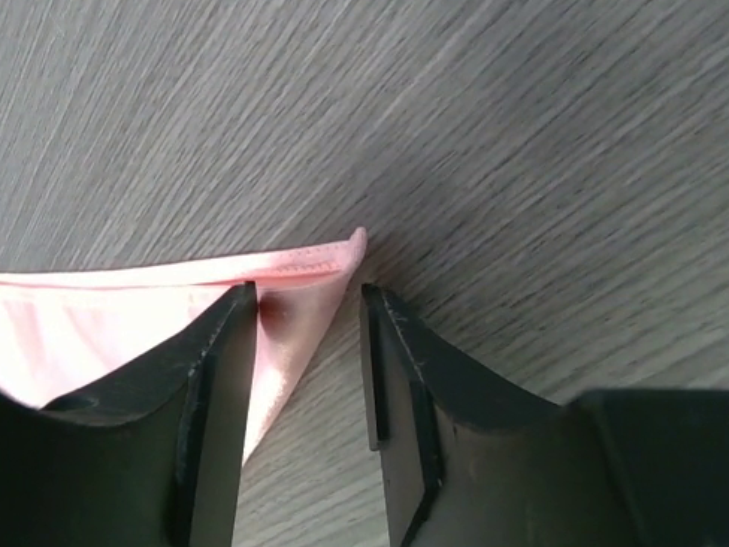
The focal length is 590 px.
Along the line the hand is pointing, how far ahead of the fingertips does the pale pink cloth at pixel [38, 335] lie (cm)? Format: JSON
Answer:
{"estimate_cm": 5.2}
